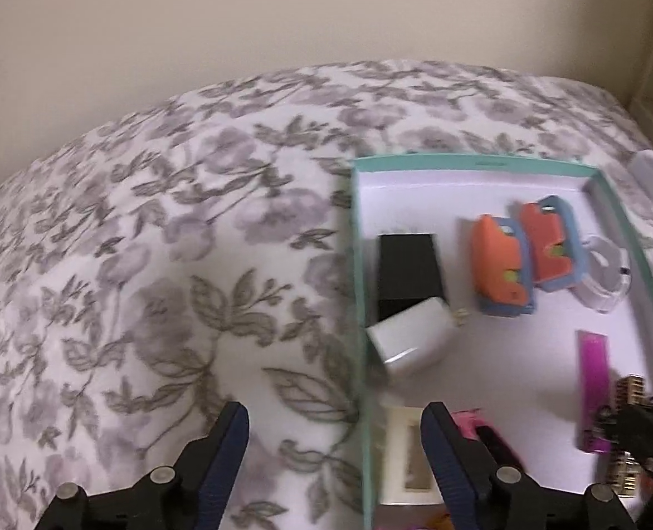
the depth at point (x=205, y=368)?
0.218 metres
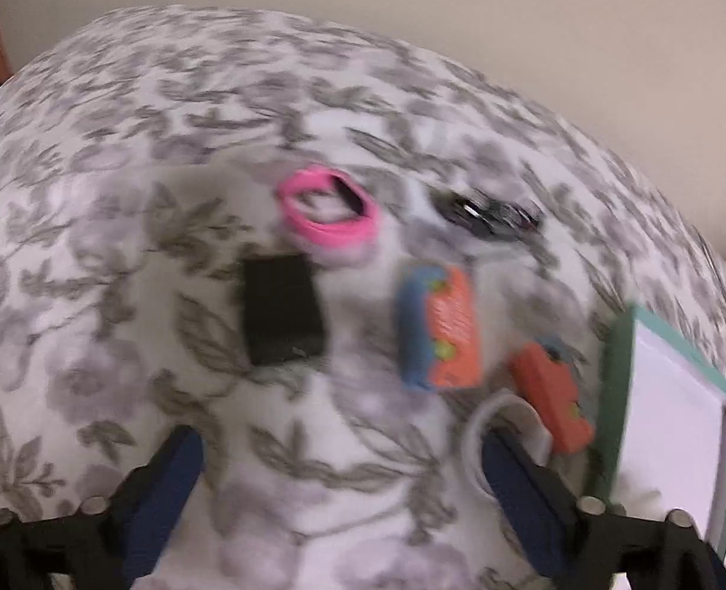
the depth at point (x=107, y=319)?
0.181 metres
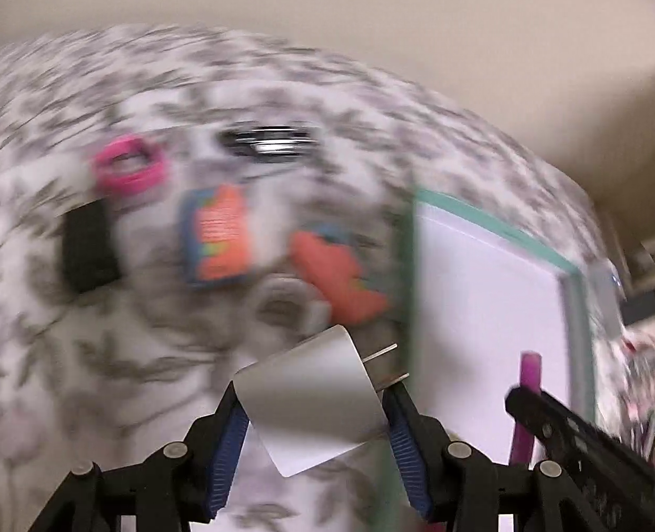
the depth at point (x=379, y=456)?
0.176 metres
